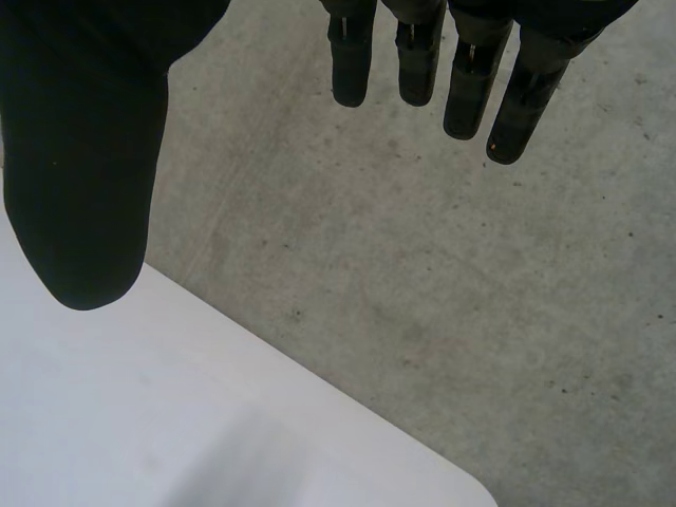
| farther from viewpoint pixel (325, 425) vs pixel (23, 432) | pixel (325, 425) |
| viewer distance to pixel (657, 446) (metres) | 0.641 |
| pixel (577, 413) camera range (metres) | 0.657 |
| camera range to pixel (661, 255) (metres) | 0.605 |
